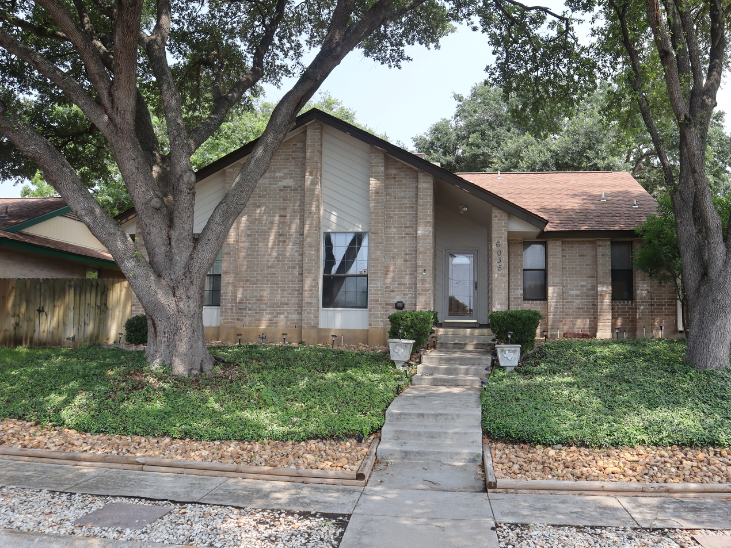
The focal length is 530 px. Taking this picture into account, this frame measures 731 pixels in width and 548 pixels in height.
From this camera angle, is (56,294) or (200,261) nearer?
(200,261)

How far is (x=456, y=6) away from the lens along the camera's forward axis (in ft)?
41.5

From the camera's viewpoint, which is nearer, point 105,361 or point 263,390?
point 263,390

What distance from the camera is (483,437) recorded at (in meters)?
7.26

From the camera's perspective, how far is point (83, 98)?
8693mm

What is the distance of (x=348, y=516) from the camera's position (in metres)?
5.09

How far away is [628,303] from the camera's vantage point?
1422 cm

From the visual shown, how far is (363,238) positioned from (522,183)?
23.7 ft

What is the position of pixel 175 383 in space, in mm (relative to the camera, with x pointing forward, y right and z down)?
(8734, -3103, 1789)

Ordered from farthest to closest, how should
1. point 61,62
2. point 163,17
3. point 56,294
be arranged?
1. point 56,294
2. point 61,62
3. point 163,17

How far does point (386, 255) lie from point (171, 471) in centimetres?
788

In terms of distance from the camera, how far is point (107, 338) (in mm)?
15626

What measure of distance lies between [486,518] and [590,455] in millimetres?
2213

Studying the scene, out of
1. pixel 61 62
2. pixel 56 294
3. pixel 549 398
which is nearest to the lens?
pixel 549 398

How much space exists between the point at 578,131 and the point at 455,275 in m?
16.4

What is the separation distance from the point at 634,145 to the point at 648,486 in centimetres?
2356

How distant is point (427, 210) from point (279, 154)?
4.20 meters

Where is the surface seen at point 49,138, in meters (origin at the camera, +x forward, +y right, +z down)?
(13.68, -8.11, -3.48)

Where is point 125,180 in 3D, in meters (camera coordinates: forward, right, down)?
(9.09, -4.08, -1.60)

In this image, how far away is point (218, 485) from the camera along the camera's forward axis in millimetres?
5858

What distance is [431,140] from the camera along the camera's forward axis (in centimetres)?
3325

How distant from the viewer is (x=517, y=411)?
7647 millimetres

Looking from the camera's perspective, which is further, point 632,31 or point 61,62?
point 61,62
